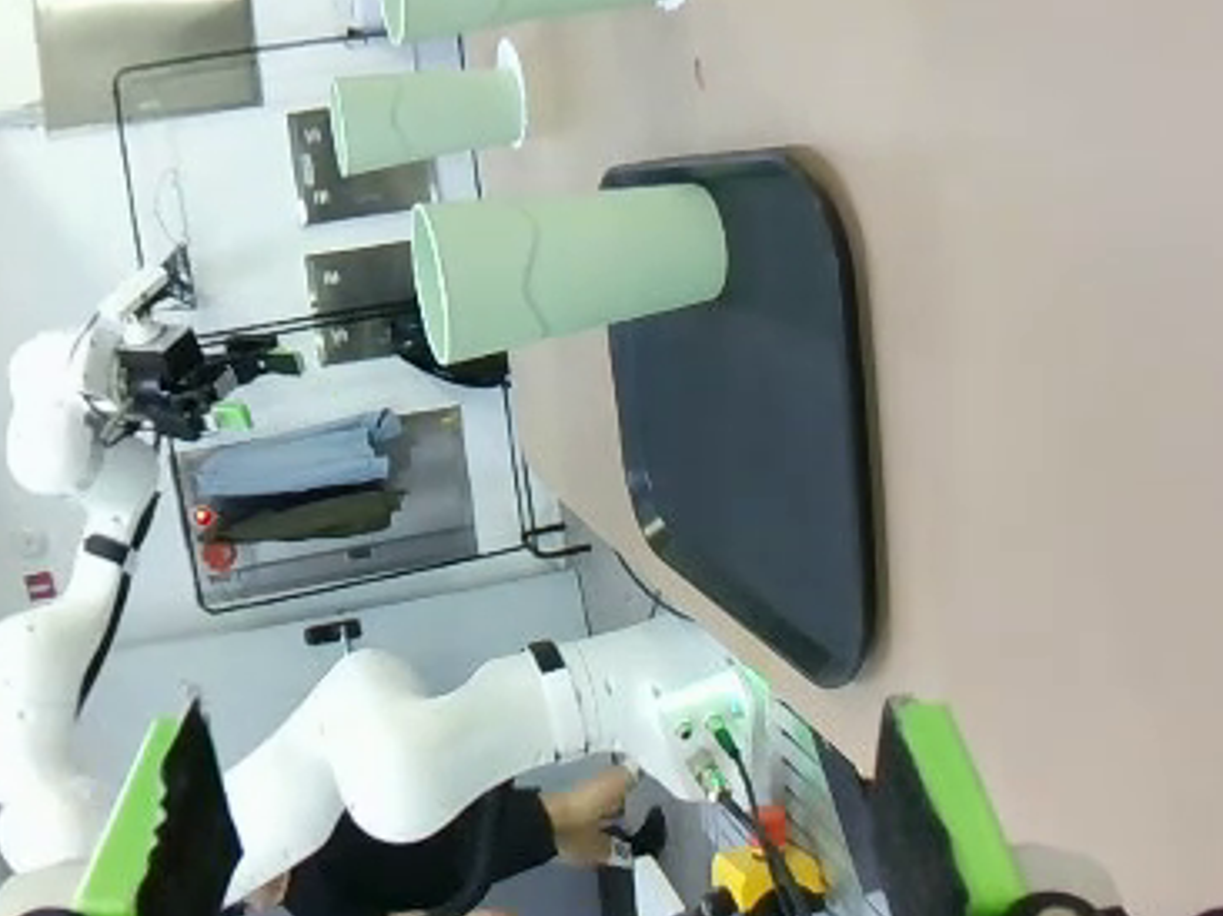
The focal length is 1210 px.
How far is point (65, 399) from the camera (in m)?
1.09
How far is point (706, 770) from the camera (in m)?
1.09
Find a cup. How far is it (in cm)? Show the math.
Pixel: (512, 272)
Edges: (557, 199), (583, 330)
Apparent size = sqrt((583 - 557)^2 + (330 - 199)^2) = 134 px
True size: about 6.9 cm
Distance from the camera = focal length * true size / apparent size = 1210 * 6.9 / 134 = 62.3 cm
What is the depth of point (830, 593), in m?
0.58
